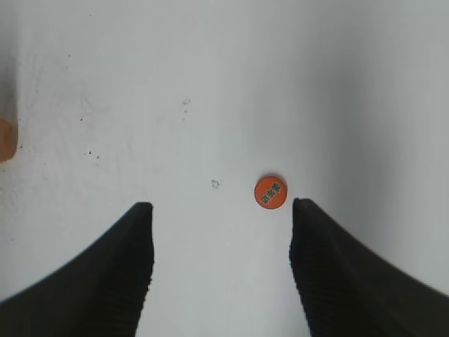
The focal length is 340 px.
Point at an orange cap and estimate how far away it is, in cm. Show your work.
Position in the image: (270, 191)
Edge pixels: (271, 175), (271, 208)
Apparent size = 208 - 175 = 33 px
Physical size ~ 2.9 cm
Distance = focal length * physical size / apparent size = 340 * 2.9 / 33 = 29.9 cm
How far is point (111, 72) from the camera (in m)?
0.341
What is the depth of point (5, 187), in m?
0.364
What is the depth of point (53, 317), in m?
0.060
